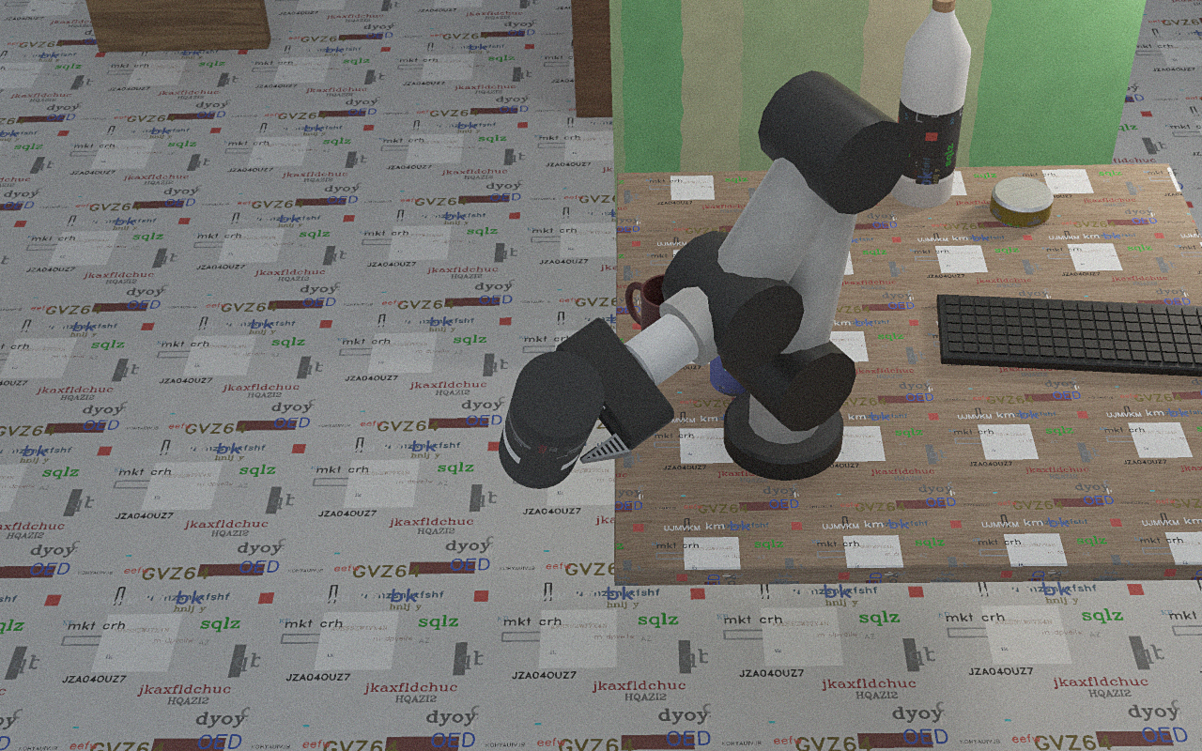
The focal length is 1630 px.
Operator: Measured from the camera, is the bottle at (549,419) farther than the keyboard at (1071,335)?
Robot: no
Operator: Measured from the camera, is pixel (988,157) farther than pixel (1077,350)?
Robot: yes
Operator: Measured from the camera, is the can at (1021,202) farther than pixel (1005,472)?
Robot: yes
